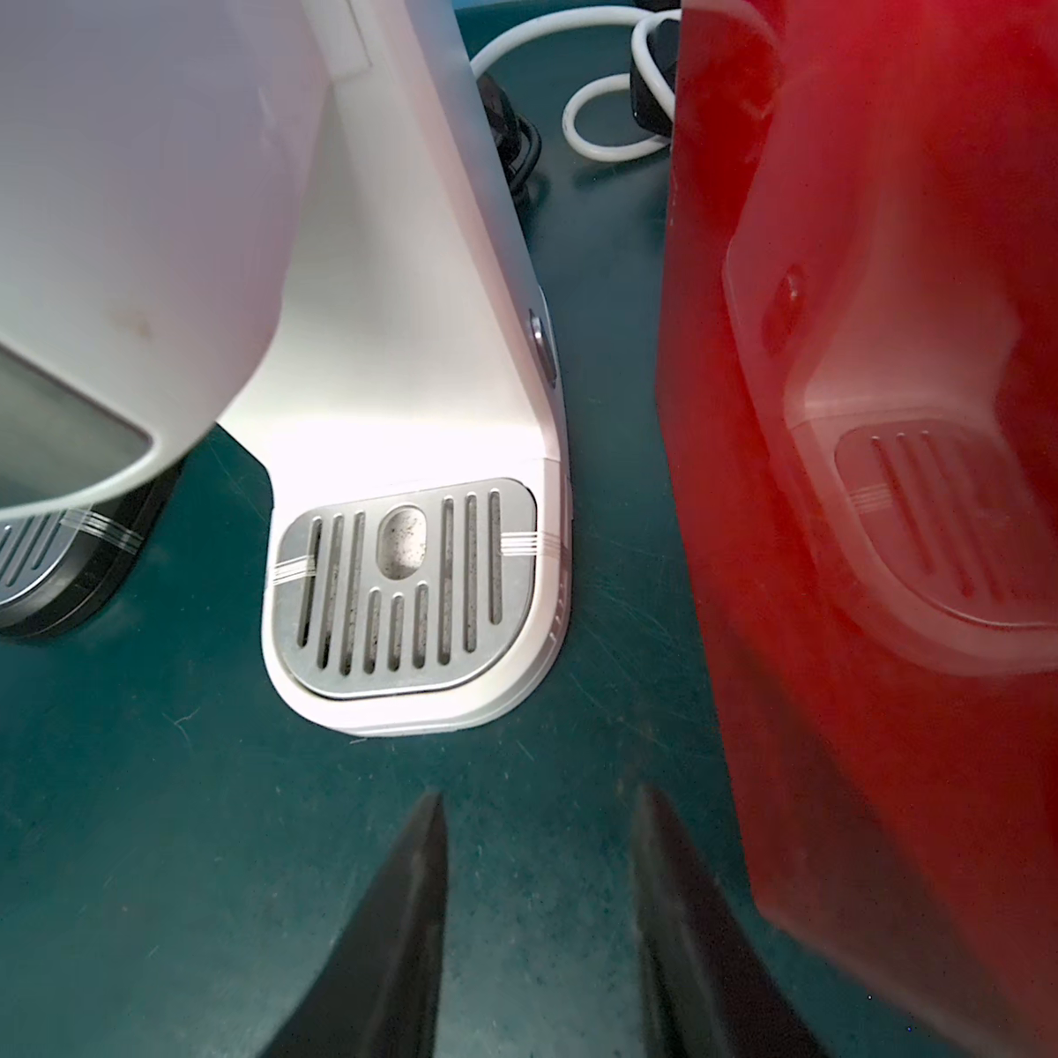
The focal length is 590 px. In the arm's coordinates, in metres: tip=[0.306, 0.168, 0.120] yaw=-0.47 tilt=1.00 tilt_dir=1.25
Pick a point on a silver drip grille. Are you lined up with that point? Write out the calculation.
Silver drip grille: at (404, 587)
Going straight down, the gripper lands at: (598, 867)
Gap right in the image ~ -0.065 m
Gap up in the image ~ 0.084 m
Image right, in the arm's axes = (cos(yaw), sin(yaw)) = (cos(-0.47), sin(-0.47)) = (0.892, -0.453)
Image up, in the arm's axes = (-sin(yaw), cos(yaw)) = (0.453, 0.892)
Move = gap right * image right + gap up * image up = -0.065 * (0.892, -0.453) + 0.084 * (0.453, 0.892) = (-0.020, 0.104) m
New position = tip + move = (0.306, 0.168) + (-0.020, 0.104) = (0.286, 0.272) m
Length of the move = sqrt((-0.020)**2 + 0.104**2) = 0.106 m
Lined up (within 0.02 m)? 0.106 >= 0.02, so no
